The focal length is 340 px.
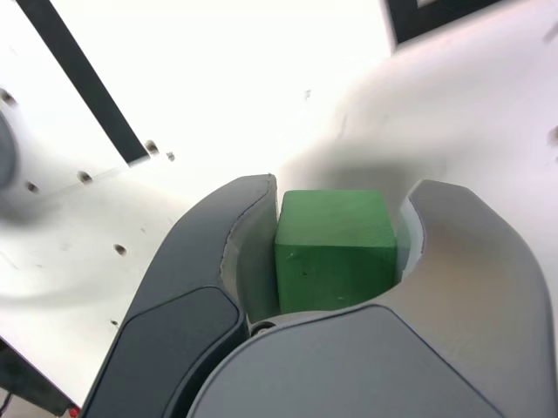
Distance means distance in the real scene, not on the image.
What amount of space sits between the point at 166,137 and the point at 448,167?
18.2cm

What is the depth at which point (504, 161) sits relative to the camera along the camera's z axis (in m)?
0.202

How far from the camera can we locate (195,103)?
0.211m

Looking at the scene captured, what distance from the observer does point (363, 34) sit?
0.179 metres

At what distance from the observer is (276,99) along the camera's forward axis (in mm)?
203

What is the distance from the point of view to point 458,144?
20.1cm

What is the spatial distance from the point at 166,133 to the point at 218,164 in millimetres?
39

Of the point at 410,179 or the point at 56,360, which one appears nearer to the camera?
the point at 410,179

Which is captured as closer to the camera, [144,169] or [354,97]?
[354,97]

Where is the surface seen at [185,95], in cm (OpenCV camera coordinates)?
(-5.6, -7.1, 21.0)

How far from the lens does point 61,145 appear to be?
0.790 feet

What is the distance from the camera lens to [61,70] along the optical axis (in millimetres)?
213

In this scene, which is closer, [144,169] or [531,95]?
[531,95]

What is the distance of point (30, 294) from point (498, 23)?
429mm

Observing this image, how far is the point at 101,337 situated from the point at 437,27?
15.44 inches

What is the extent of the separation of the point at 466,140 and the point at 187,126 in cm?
17.2

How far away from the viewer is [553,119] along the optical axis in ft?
0.613

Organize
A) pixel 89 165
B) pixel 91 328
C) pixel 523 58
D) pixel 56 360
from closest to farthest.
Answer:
1. pixel 523 58
2. pixel 89 165
3. pixel 91 328
4. pixel 56 360

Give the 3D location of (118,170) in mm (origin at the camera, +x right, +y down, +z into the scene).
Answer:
(-114, -28, 245)

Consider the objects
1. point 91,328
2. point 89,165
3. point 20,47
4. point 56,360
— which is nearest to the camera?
point 20,47

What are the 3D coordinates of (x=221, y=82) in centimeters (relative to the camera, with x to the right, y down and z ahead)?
(-3.3, -7.6, 20.3)

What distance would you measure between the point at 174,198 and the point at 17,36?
13.6 cm

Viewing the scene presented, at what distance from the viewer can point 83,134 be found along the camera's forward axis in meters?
0.234
